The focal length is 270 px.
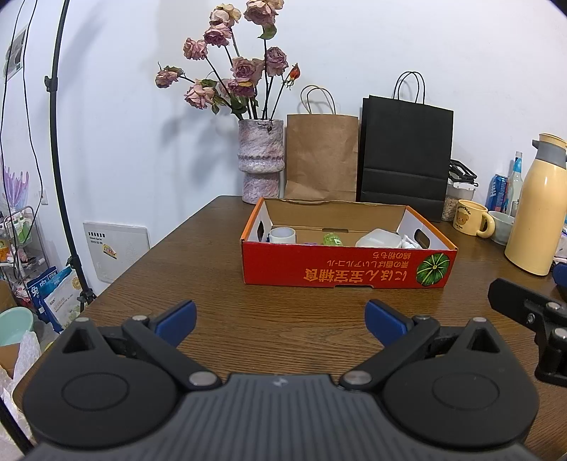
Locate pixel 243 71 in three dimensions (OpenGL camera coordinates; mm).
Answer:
(-89, 382, -525)

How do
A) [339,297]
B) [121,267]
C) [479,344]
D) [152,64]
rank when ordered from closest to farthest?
[479,344] → [339,297] → [152,64] → [121,267]

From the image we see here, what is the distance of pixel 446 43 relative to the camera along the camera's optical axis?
55.9 cm

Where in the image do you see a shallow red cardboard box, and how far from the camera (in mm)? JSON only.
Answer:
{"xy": [349, 262], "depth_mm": 363}

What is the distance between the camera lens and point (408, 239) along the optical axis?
48.4 centimetres

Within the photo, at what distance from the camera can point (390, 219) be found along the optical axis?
57.1 cm

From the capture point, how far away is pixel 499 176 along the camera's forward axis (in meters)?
0.663

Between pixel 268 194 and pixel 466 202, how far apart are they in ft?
1.959

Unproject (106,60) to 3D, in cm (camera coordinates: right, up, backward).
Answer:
(-72.1, 72.3, -72.7)

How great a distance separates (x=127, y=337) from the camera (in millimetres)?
78

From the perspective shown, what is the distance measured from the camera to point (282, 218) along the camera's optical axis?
0.588 metres

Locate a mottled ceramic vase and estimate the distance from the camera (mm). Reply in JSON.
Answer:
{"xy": [261, 160], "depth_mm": 696}

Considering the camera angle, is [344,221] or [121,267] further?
[121,267]

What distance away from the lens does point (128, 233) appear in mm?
1008

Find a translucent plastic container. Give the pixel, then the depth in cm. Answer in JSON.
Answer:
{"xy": [379, 238], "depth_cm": 44.1}

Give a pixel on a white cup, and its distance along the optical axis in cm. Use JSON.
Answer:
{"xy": [282, 235], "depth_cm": 47.1}

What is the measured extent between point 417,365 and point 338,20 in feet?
2.946

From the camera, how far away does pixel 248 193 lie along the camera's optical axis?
761 millimetres

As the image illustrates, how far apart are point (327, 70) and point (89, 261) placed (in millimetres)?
1409

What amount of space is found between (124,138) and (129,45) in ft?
1.286

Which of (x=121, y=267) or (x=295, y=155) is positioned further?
(x=121, y=267)

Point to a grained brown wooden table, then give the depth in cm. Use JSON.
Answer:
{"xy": [219, 248], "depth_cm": 49.9}
